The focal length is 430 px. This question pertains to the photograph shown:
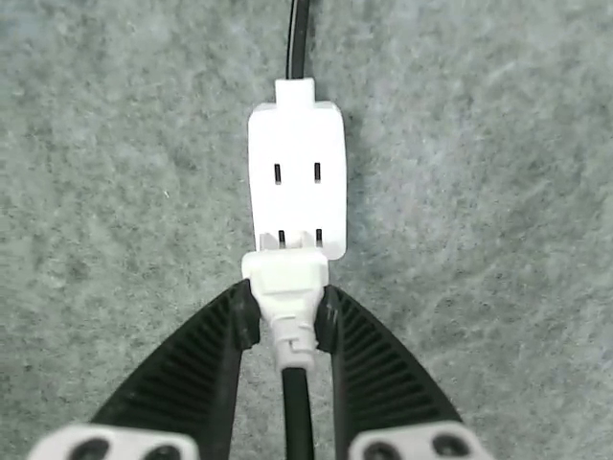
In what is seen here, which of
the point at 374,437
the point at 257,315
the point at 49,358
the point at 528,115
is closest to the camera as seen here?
the point at 374,437

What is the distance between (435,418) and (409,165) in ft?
0.314

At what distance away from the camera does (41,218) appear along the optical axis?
0.158 metres

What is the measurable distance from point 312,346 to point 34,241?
11.4cm

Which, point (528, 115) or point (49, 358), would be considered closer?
point (528, 115)

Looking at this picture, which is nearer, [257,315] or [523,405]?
[257,315]

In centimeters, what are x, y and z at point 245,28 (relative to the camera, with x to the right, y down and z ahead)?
(-1.8, -6.1, 13.6)

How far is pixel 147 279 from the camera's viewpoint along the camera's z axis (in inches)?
6.71

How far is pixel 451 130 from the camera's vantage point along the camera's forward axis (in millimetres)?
152

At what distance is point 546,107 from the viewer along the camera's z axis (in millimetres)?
150

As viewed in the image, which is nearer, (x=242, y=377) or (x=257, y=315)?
(x=257, y=315)

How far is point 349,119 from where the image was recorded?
14.9cm

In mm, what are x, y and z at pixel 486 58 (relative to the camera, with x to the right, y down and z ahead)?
(60, -54, 142)

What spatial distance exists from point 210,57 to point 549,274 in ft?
0.503

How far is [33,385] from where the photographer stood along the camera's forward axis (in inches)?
7.41

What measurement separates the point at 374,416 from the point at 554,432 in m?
0.186

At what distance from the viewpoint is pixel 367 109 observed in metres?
0.148

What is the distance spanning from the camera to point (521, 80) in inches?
5.73

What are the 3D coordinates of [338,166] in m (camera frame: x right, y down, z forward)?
(0.011, -0.018, 0.131)

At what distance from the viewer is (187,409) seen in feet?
0.279

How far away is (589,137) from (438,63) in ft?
0.204

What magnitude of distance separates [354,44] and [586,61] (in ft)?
0.253

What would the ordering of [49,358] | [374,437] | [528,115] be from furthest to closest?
[49,358] > [528,115] > [374,437]
